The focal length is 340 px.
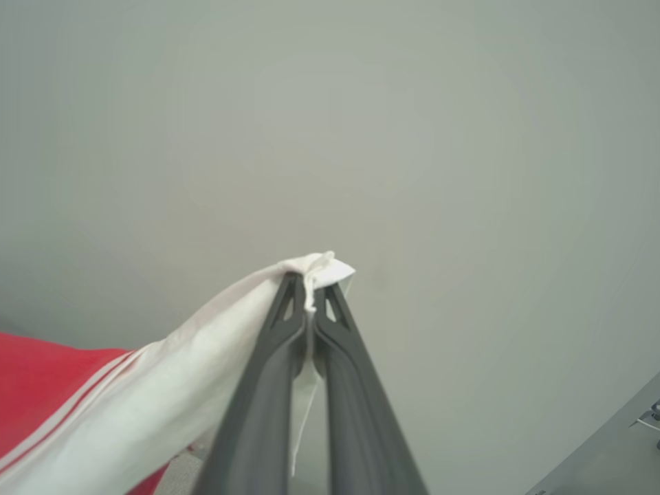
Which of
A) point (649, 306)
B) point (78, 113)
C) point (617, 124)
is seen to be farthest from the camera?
point (78, 113)

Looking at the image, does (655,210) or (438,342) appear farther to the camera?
(438,342)

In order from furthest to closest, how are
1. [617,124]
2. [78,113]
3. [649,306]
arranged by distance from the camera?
[78,113], [649,306], [617,124]

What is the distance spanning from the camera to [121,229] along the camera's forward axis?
21.16 inches

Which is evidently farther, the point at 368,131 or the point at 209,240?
the point at 209,240

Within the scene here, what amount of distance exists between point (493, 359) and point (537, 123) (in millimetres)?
300

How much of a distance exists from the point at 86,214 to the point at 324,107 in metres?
0.448

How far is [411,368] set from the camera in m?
0.506

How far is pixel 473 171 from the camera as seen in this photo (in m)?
0.414

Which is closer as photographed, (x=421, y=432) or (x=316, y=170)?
(x=316, y=170)

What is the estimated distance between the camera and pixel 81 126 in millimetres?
493

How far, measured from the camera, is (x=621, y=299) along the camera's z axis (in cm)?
42.4

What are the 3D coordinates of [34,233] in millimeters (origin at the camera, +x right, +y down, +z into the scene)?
(-571, -27, 590)

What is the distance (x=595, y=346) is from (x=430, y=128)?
1.111ft

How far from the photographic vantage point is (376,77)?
1.311 feet

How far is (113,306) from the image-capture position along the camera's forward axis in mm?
596

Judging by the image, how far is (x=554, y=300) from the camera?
1.438ft

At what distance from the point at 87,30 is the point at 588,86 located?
0.639 meters

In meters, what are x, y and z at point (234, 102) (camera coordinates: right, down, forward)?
(-0.126, -0.193, 0.436)

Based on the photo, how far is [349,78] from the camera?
0.405m

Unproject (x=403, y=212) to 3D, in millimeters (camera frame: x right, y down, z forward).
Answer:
(91, -44, 441)

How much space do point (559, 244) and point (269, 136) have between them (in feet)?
1.240

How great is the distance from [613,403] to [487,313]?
0.205m
